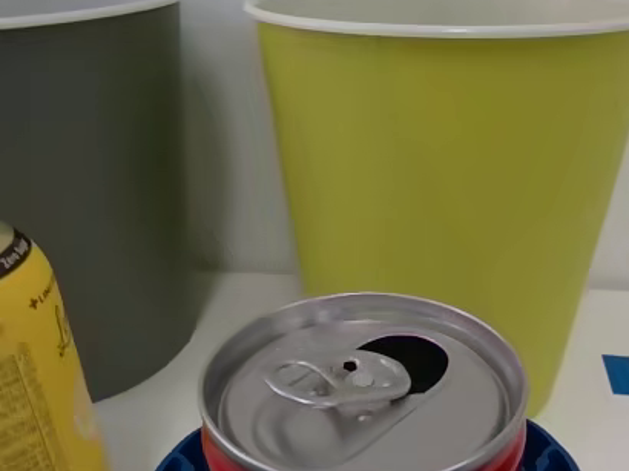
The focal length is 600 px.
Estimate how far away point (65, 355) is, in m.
0.224
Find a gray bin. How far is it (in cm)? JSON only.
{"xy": [91, 108], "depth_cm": 29.2}
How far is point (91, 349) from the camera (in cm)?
34.5
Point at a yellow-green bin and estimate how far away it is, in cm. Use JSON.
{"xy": [491, 152], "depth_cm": 23.9}
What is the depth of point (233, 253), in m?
0.492
